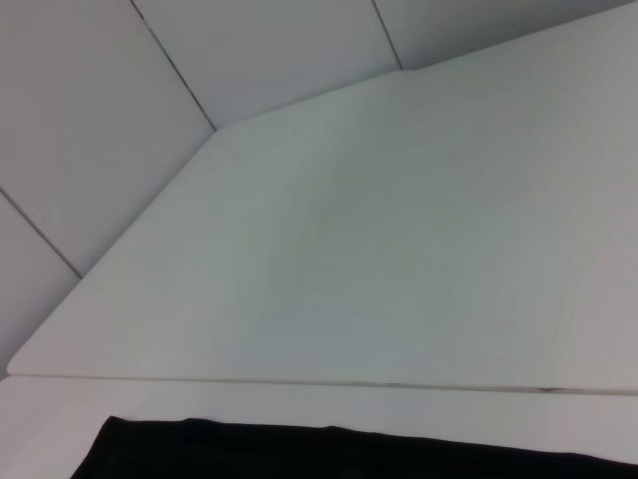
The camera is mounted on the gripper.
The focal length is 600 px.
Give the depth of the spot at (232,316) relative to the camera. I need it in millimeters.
About 623 millimeters.

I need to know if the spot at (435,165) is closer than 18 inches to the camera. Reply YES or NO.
NO.

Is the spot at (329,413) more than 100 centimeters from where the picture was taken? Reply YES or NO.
NO.

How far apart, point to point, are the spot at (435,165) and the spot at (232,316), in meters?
About 0.273 meters.

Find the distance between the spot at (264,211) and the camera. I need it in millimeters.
About 783 millimeters.

